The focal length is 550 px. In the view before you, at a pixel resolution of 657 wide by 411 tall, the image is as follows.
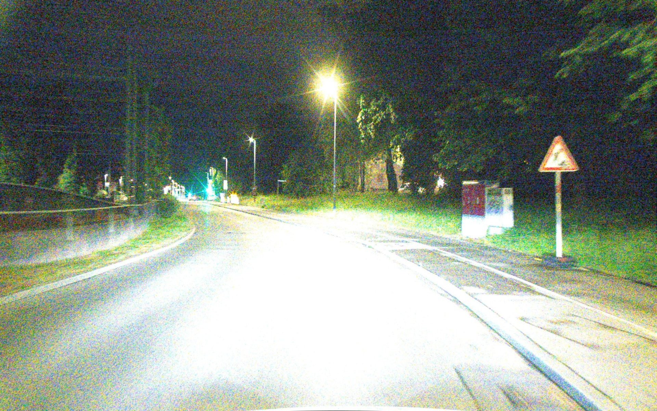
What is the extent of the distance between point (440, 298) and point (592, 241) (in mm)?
6102

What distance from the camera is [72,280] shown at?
348 inches

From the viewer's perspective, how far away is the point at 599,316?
22.0 feet

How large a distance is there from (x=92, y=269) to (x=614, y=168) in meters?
26.2

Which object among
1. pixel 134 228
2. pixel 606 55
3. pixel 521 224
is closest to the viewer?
pixel 606 55

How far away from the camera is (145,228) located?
18.0 m

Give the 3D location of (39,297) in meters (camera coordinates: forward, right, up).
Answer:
(7.43, -3.96, -1.22)

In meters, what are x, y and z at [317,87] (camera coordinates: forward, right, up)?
(46.53, -1.42, 9.20)

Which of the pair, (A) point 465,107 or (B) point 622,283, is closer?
(B) point 622,283

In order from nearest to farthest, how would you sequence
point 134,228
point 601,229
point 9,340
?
1. point 9,340
2. point 601,229
3. point 134,228

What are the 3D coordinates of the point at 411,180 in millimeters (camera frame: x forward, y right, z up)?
(37829, 5305, 1393)

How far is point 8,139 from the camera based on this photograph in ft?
112

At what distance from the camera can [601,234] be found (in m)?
13.8

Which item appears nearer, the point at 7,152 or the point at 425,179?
the point at 7,152

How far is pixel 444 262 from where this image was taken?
12098mm

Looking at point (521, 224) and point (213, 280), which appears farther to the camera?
point (521, 224)

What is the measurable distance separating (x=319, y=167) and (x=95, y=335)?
59024 millimetres

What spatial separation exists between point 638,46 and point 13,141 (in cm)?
3534

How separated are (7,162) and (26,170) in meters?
1.74

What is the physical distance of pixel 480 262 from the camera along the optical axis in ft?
39.7

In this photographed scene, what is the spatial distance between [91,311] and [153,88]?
723 inches

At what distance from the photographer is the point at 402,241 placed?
1756 centimetres

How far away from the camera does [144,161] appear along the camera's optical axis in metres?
23.0
